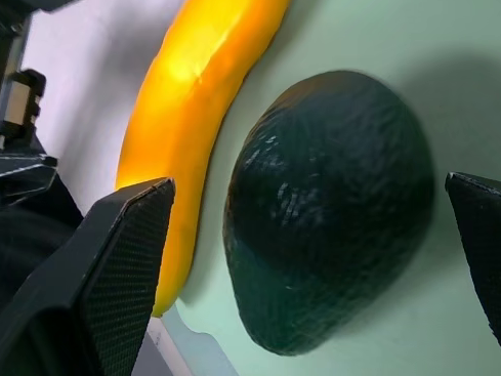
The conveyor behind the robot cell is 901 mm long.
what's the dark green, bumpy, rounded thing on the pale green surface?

an avocado

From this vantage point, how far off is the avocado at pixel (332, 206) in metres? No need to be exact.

0.09

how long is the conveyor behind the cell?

The conveyor is 901 mm long.

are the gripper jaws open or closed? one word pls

open

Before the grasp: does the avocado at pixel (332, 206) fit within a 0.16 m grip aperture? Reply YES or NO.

YES

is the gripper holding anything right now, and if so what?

nothing, it's empty

